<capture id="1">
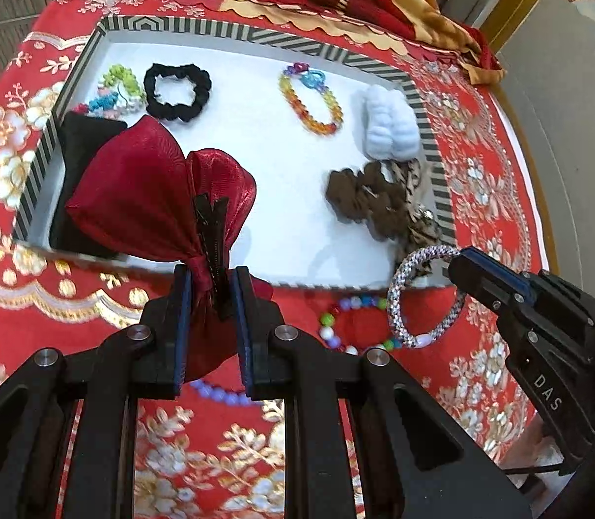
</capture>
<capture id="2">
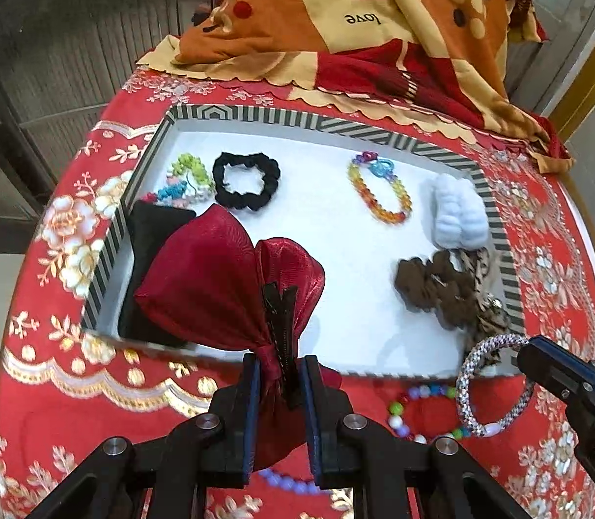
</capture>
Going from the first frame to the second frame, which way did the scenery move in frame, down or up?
Down.
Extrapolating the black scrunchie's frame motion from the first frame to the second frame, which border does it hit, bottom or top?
Bottom.
